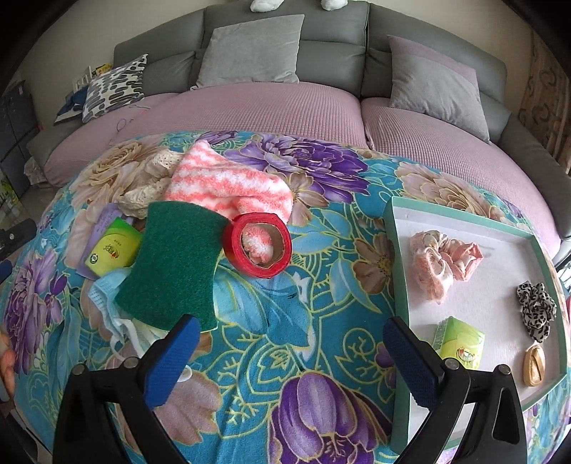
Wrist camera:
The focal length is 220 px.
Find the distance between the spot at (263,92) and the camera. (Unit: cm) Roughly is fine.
It's about 49cm away.
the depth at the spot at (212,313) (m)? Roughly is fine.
Estimated at 0.14m.
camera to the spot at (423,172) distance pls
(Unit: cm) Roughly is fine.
Estimated at 29cm.
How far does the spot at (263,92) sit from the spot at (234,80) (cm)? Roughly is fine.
Around 21cm, point to point.
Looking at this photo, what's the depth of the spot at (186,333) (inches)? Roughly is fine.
Looks like 4in.
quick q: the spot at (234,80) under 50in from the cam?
Yes
